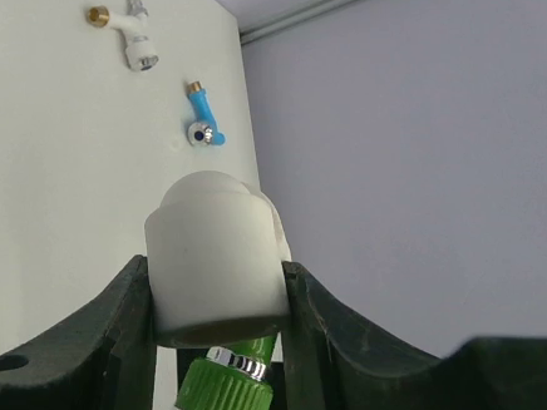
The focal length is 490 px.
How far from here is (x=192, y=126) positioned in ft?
2.346

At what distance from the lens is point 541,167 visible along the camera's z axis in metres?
0.802

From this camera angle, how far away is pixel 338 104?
94.7 cm

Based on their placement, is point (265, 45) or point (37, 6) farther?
point (265, 45)

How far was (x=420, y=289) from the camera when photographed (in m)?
0.854

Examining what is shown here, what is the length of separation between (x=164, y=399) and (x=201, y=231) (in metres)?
0.506

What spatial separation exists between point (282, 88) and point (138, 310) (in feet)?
3.055

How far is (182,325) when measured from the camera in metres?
0.114

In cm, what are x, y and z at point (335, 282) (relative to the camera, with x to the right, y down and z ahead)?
(11.2, 14.2, 91.3)

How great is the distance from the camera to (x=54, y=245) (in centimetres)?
45.9

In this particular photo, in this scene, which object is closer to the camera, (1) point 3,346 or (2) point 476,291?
(1) point 3,346

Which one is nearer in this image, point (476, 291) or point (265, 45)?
point (476, 291)

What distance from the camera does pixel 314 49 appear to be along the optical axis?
0.978 m

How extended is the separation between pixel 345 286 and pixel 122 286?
2.692 feet

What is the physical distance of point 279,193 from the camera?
97.6cm

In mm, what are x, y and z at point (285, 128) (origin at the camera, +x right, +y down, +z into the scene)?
(22, -152, 986)

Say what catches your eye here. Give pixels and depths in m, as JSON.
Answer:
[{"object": "white fitting", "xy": [216, 253], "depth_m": 0.120}]

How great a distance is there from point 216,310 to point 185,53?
0.716 metres
